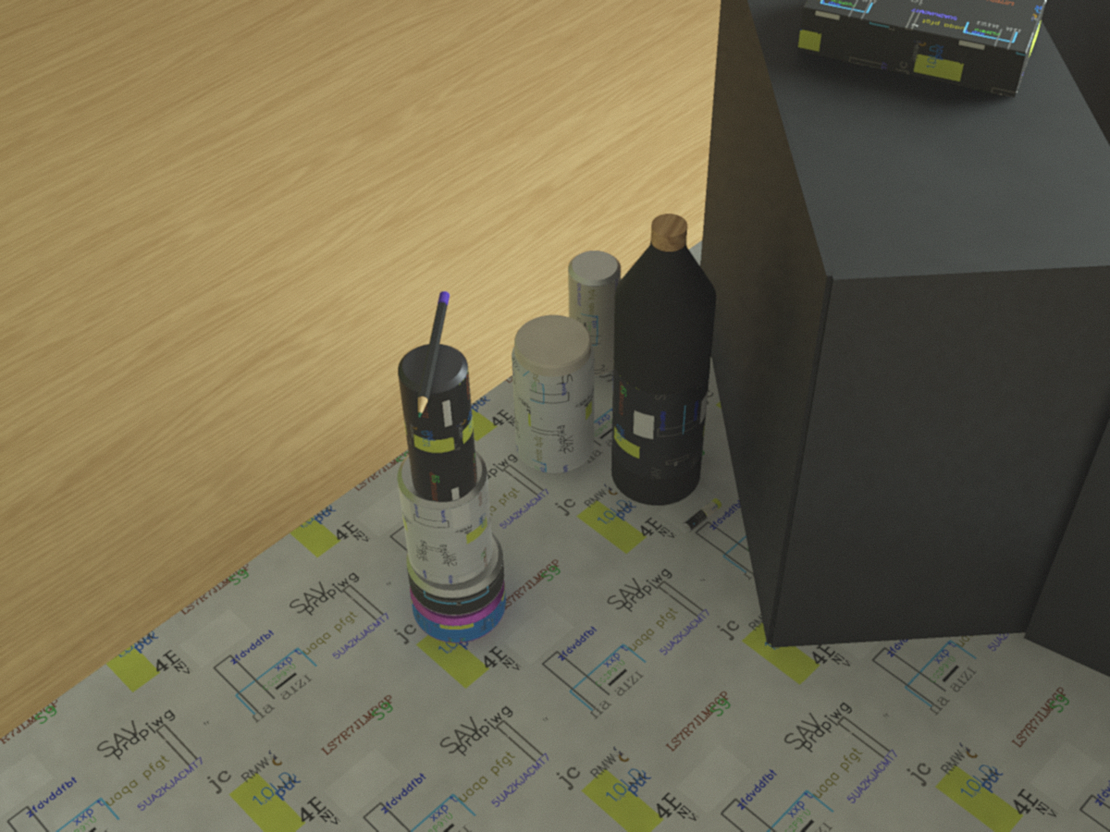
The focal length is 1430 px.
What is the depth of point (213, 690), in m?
1.247
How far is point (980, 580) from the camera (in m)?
1.213
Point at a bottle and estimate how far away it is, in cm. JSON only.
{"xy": [661, 369], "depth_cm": 124.6}
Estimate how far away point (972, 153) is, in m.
1.045
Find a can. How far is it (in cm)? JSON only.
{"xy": [447, 530], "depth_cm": 117.5}
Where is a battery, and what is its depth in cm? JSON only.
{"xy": [702, 515], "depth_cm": 136.0}
